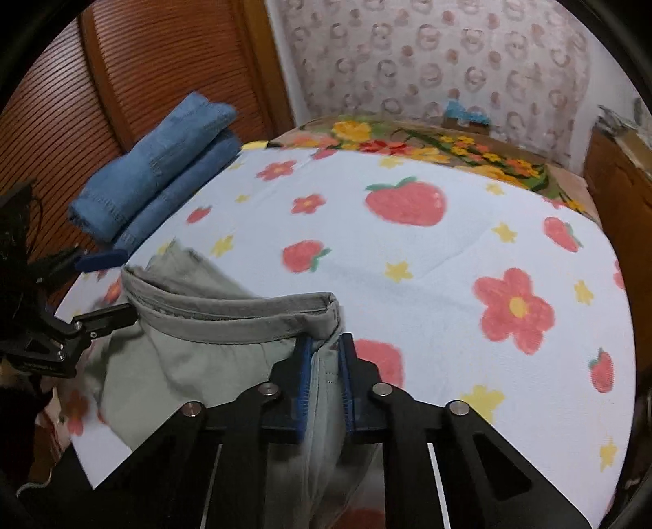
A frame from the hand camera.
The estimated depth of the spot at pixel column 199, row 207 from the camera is 29.4 cm.
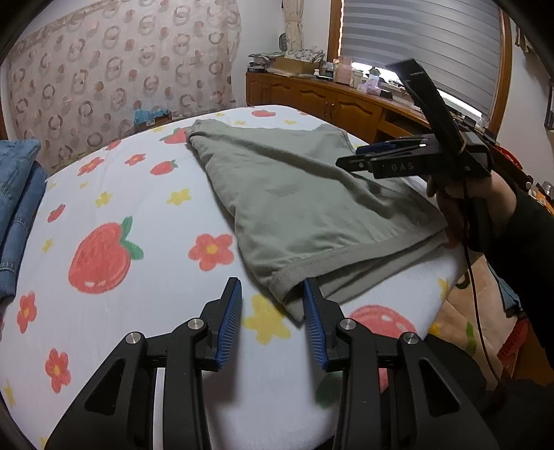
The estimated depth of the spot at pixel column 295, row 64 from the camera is 137.1 cm.
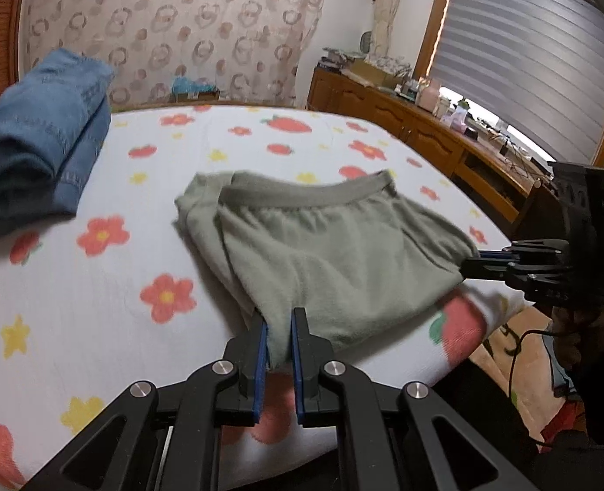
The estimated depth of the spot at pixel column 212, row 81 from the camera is 169.0 cm.
